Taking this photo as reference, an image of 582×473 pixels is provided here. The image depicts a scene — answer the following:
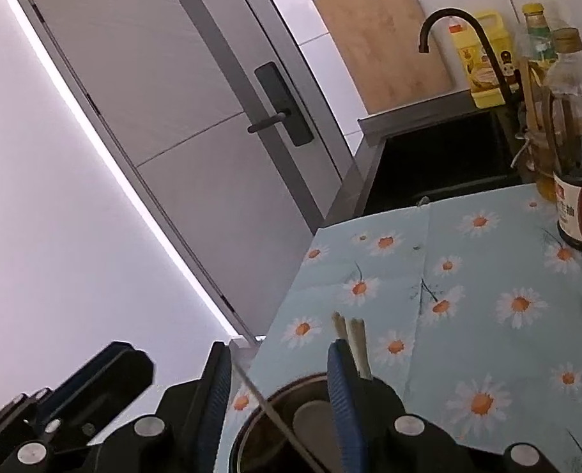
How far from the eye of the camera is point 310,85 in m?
1.105

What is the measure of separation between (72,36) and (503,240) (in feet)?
5.127

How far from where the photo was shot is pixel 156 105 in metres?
1.324

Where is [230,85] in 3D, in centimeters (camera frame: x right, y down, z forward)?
(-19.2, -48.9, 119.8)

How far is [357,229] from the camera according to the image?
0.692 metres

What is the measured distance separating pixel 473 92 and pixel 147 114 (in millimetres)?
1112

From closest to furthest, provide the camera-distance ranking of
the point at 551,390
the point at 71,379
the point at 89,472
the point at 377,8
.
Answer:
the point at 89,472 < the point at 71,379 < the point at 551,390 < the point at 377,8

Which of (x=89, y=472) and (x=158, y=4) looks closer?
(x=89, y=472)

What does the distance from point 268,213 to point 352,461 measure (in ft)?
4.609

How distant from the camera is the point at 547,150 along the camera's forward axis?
449 mm

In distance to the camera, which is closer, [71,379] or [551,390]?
[71,379]

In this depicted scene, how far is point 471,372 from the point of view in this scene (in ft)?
1.155

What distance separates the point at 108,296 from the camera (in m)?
1.475

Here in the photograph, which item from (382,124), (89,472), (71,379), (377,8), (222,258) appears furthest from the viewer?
(222,258)

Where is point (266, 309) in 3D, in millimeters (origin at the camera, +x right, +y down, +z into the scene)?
(-113, 342, 1820)

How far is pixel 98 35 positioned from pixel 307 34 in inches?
31.60

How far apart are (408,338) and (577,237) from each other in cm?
25.0

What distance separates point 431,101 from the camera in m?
0.978

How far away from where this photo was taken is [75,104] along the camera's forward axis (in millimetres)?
1409

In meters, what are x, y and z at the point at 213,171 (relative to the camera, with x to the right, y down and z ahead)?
(-0.289, -0.244, 1.435)

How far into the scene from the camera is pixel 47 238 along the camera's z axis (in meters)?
1.289

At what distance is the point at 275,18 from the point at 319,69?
19.9 centimetres

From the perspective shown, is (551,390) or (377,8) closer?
(551,390)
